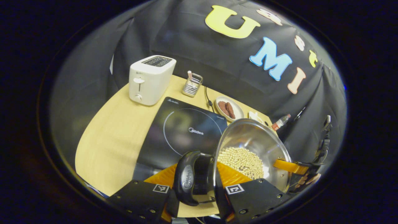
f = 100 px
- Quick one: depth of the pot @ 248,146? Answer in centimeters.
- approximately 23.6 cm
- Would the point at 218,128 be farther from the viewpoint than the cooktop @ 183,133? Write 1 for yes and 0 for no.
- 1
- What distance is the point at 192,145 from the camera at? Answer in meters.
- approximately 0.274 m
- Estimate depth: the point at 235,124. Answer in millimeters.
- approximately 198 mm
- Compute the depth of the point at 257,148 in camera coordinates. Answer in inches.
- approximately 9.3 in
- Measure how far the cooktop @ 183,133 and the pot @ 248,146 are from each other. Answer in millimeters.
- approximately 195 mm
